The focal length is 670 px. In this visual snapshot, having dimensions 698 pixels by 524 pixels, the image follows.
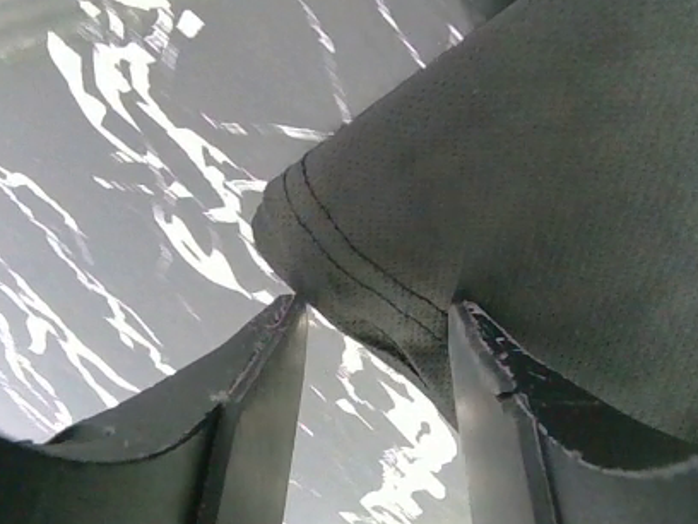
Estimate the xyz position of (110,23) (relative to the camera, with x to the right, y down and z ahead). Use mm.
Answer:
(-56, -56, 156)

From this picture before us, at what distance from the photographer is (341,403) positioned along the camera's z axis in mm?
192

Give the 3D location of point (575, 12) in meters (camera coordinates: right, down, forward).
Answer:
(0.036, -0.040, 0.103)

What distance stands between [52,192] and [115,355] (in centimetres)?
6.4

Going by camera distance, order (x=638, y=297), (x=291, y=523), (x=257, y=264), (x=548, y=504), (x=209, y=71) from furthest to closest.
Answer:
1. (x=291, y=523)
2. (x=257, y=264)
3. (x=209, y=71)
4. (x=638, y=297)
5. (x=548, y=504)

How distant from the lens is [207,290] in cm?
19.3

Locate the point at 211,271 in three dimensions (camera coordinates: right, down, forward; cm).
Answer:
(-3.8, 0.2, 18.8)

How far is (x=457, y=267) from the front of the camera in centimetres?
14.2

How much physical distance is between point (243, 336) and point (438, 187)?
4.9 centimetres

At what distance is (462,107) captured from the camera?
0.400 feet

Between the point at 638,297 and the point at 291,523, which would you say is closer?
the point at 638,297

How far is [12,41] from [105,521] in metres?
0.161

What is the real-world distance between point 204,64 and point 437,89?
57 millimetres

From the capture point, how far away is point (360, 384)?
0.183 metres

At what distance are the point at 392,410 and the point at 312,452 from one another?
43 millimetres

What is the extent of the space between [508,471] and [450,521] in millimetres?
132

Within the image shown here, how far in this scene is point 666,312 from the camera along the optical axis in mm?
126

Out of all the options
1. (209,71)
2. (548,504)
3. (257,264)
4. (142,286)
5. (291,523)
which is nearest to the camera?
(548,504)

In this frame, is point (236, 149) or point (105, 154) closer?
point (236, 149)

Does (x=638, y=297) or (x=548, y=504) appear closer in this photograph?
(x=548, y=504)

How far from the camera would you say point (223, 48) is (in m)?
0.144

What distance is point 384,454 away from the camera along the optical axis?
0.196 m

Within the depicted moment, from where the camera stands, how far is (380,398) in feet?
0.599
